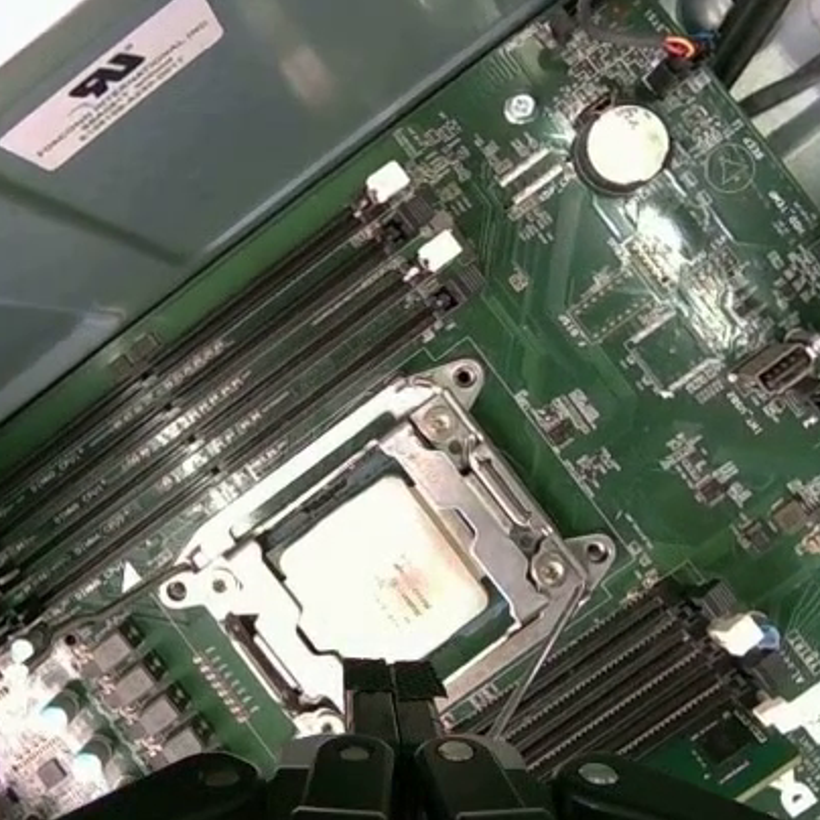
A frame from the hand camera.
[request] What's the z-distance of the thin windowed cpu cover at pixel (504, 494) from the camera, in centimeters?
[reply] About 19.9 cm
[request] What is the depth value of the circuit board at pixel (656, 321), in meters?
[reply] About 0.203 m
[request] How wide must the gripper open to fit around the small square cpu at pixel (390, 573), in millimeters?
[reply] About 44 mm
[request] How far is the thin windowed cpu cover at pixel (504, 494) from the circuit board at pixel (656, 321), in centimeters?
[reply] About 5.8 cm
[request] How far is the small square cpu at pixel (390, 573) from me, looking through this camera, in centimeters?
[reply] About 20.0 cm
